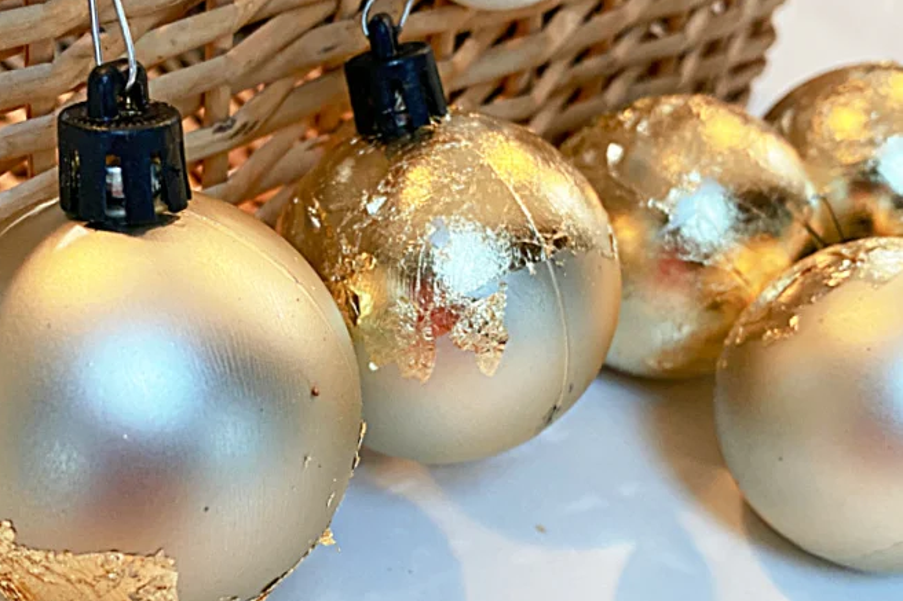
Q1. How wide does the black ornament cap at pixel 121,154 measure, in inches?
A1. Around 0.6 in across.

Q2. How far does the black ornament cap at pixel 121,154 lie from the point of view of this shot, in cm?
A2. Roughly 20.7 cm.

